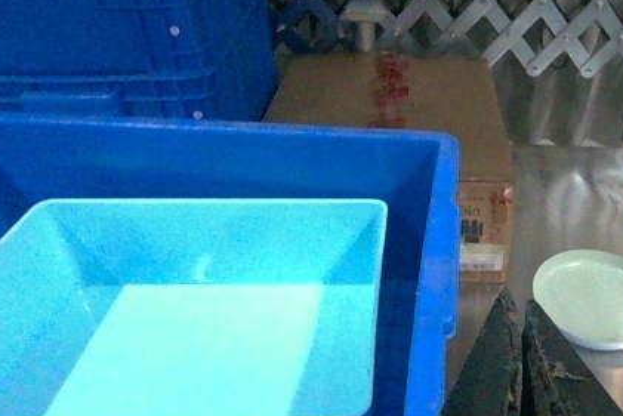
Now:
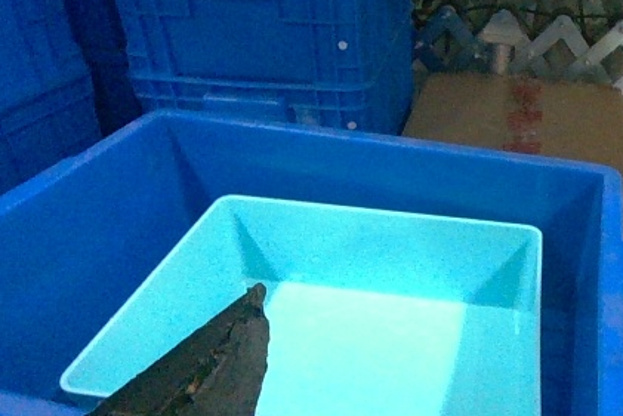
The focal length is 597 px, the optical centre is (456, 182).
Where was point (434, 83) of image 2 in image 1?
[297, 66]
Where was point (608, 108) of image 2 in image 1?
[474, 79]
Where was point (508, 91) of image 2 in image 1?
[373, 68]
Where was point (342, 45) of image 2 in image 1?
[174, 30]
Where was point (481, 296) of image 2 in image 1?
[337, 276]
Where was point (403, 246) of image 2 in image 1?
[248, 234]
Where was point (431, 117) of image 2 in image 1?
[293, 101]
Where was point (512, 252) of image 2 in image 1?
[361, 227]
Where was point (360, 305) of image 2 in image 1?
[211, 299]
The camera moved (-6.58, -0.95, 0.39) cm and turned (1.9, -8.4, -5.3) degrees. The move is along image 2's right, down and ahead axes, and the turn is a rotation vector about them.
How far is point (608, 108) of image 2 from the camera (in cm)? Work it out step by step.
In image 1: (474, 79)
Lens distortion: small
Without the rotation = (474, 79) rotated by (-1.9, 8.4, 5.3) degrees = (571, 104)
Parallax in x = 571 − 608 = -37 px
Pixels from centre = 571 − 456 = 115 px
Depth = (focal length × move right − pixels from centre × move ahead) ÷ parallax = (597 × (-6.58) − 115 × 0.39) ÷ (-37) = (-3928.26 − 44.85) ÷ (-37) = -3973.11 ÷ (-37) = 107.4 cm
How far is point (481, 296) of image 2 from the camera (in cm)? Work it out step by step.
In image 1: (337, 276)
Lens distortion: small
Without the rotation = (337, 276) rotated by (-1.9, 8.4, 5.3) degrees = (417, 287)
Parallax in x = 417 − 481 = -64 px
Pixels from centre = 417 − 456 = -39 px
Depth = (focal length × move right − pixels from centre × move ahead) ÷ parallax = (597 × (-6.58) − (-39) × 0.39) ÷ (-64) = (-3928.26 − (-15.21)) ÷ (-64) = -3913.05 ÷ (-64) = 61.1 cm
